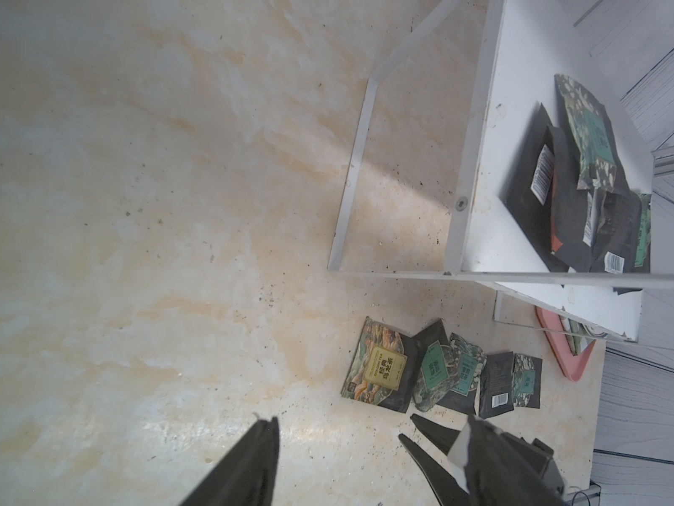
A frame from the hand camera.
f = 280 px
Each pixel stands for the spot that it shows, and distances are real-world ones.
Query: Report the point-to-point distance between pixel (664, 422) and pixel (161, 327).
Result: 894 mm
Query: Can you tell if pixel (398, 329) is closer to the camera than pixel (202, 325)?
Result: No
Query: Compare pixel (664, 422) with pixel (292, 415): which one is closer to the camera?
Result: Pixel (292, 415)
